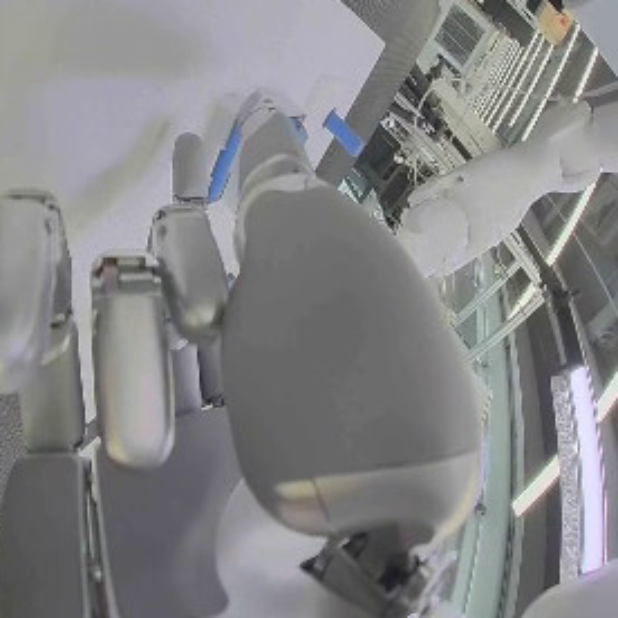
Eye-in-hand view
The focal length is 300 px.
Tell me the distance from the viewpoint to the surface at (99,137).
Looks like 9.1 cm.
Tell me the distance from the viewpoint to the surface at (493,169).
Looks like 39.5 cm.
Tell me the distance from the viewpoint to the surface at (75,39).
Looks like 5.7 cm.
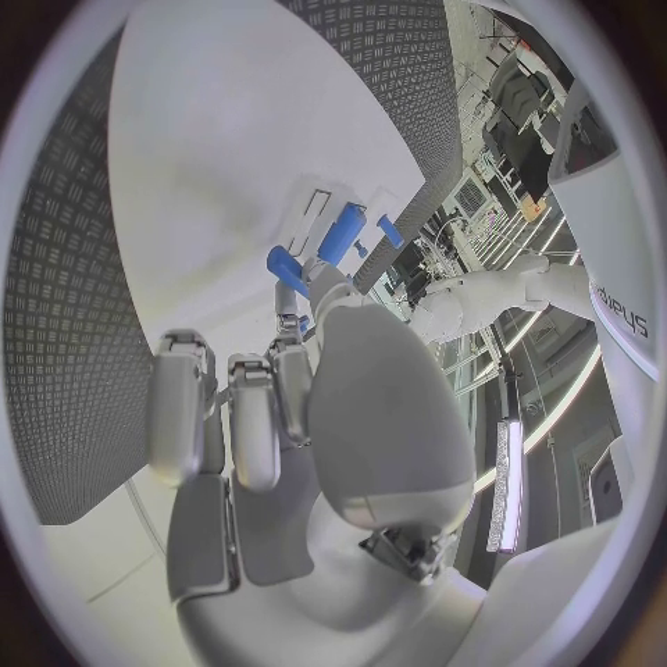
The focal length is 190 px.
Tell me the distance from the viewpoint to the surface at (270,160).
Looks like 8.8 cm.
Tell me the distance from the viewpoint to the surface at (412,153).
Looks like 17.8 cm.
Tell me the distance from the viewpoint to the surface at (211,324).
Looks like 15.6 cm.
